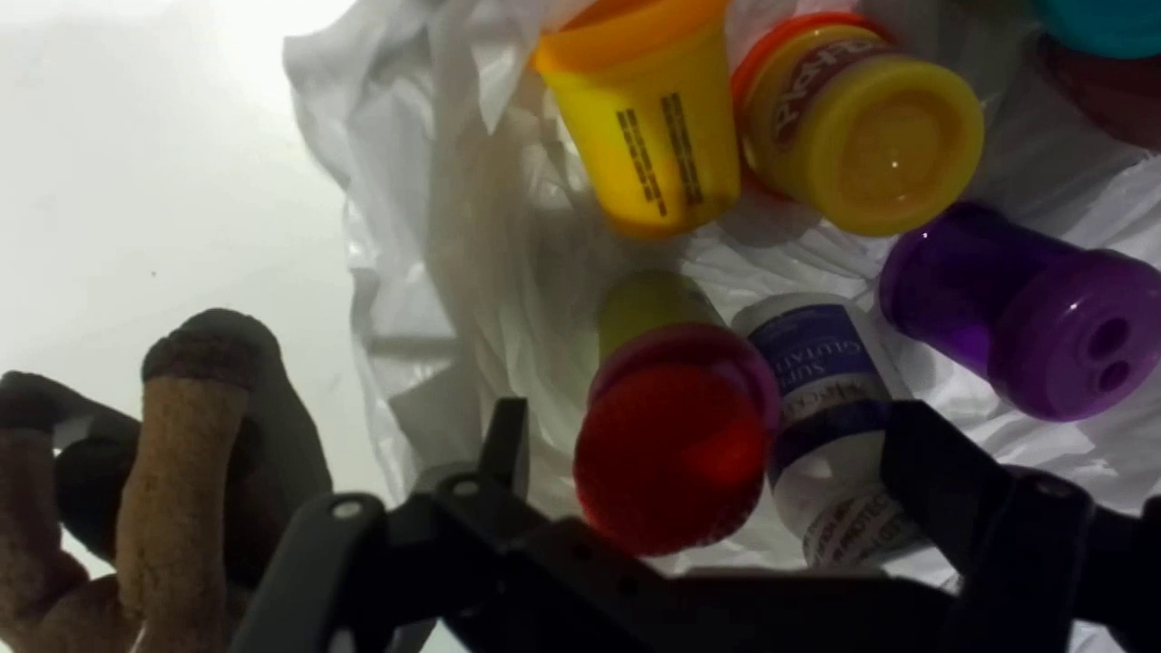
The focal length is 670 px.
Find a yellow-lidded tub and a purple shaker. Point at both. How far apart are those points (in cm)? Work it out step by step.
Yellow-lidded tub: at (872, 136), depth: about 14.5 cm
Purple shaker: at (1026, 308), depth: about 16.7 cm
Gap in the image plane: about 6.1 cm
Depth gap = 16.7 - 14.5 = 2.2 cm
Distance = sqrt(gap in the image plane^2 + depth gap^2) = sqrt(6.1^2 + 2.2^2) = 6.5 cm
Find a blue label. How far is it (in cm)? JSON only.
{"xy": [816, 364], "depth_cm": 18.0}
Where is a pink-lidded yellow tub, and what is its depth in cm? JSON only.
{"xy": [652, 305], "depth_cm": 18.8}
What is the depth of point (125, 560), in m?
0.183
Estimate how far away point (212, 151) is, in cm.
19.0
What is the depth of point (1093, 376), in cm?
16.8
